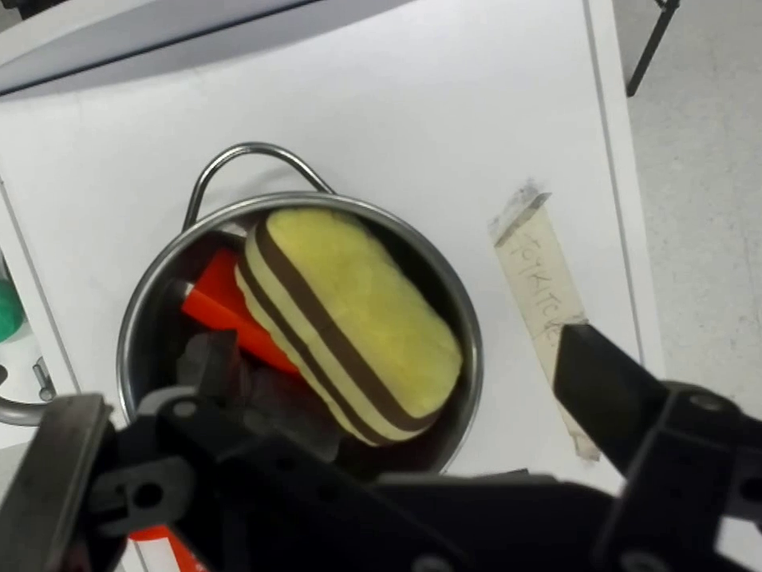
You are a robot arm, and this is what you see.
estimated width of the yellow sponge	4.8 cm.
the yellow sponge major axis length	8.4 cm.
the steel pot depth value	21.6 cm.
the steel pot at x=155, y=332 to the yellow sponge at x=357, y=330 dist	7.9 cm.
